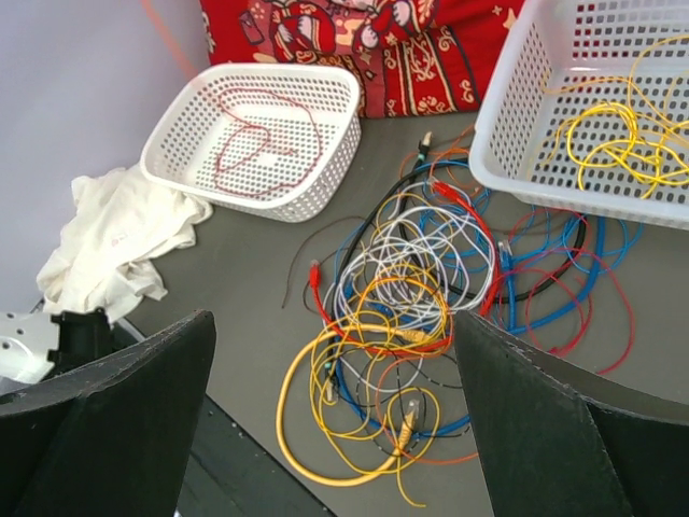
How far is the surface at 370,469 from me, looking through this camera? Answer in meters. 0.435
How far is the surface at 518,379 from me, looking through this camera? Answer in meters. 0.097
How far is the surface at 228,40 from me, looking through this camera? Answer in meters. 0.699
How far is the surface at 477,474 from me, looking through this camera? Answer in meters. 0.398
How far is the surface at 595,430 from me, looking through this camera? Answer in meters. 0.068
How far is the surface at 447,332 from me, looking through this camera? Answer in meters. 0.460
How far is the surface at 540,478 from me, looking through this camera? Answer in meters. 0.086
